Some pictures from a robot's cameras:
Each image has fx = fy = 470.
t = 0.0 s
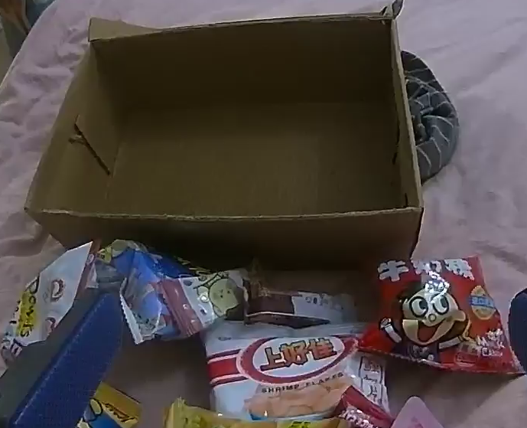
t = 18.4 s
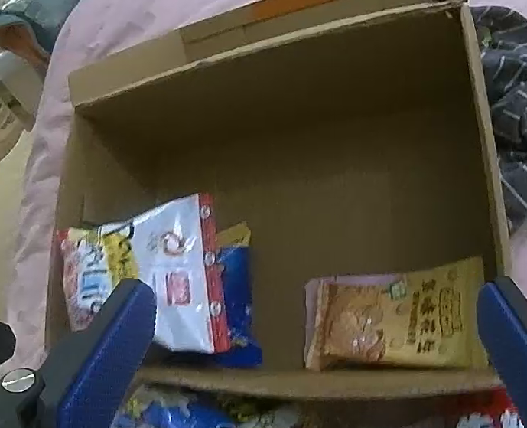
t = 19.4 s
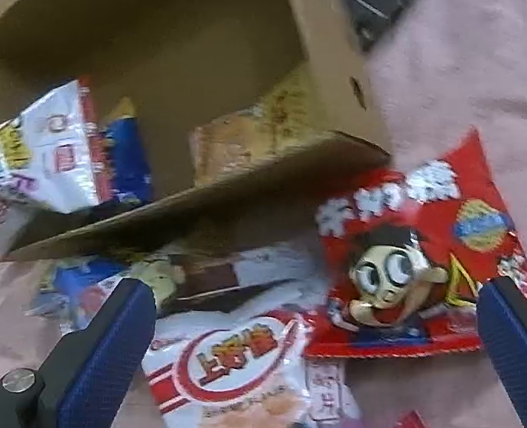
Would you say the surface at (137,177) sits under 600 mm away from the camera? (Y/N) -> Y
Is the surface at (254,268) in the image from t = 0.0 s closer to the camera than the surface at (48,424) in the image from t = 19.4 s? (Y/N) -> N
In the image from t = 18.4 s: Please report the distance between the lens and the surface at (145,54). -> ~411 mm
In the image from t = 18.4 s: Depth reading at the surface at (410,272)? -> ~277 mm
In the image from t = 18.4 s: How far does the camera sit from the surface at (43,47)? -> ~542 mm
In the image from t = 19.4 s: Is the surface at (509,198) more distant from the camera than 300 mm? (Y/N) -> N
